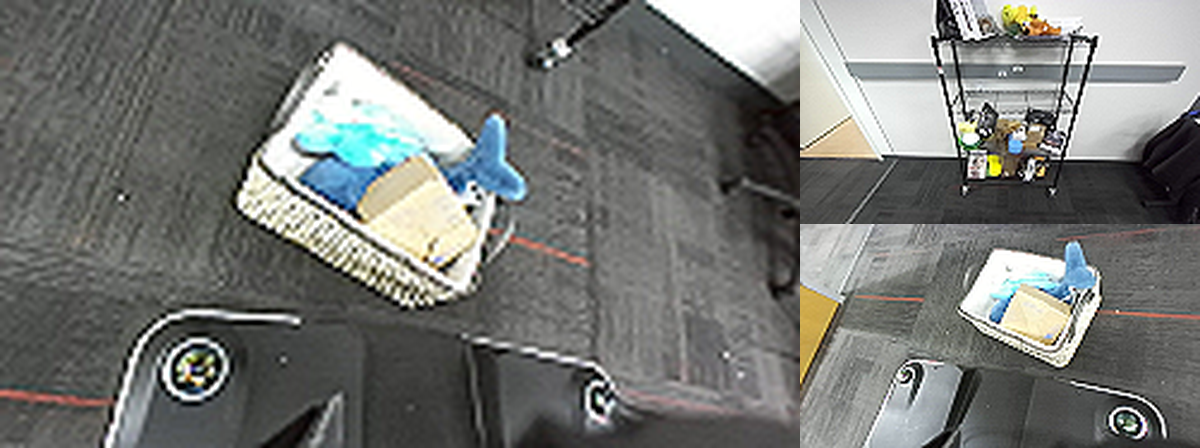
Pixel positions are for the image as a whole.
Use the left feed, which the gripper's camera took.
<question>Could you tell me whether the brown box at (x=421, y=211) would fit into a gap 30 cm wide? Write 1 for yes and 0 for no.</question>
<answer>1</answer>
<question>So how long's the brown box at (x=421, y=211)? Measure in cm. Roughly is fine.</question>
<answer>20 cm.</answer>
<question>How far does the brown box at (x=421, y=211) sit from the basket at (x=321, y=236)? Measure in cm. Roughly is fine.</question>
<answer>16 cm.</answer>
